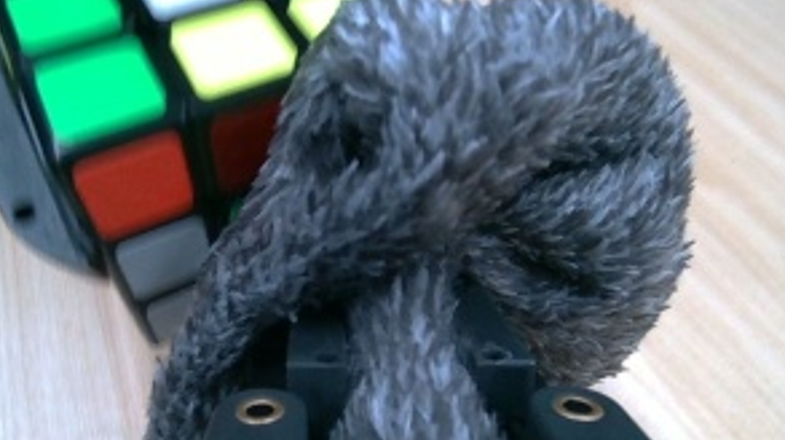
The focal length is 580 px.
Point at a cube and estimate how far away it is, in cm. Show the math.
Pixel: (129, 100)
Edges: (43, 111), (155, 75)
Size in the image = sqrt((155 - 43)^2 + (111 - 75)^2) = 118 px
Real size: about 1.5 cm
Depth = focal length * real size / size in the image = 580 * 1.5 / 118 = 7.4 cm
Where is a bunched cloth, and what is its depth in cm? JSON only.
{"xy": [478, 194], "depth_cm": 7.2}
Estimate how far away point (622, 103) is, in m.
0.077
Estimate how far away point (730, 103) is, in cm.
31.0
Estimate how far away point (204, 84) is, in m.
0.080
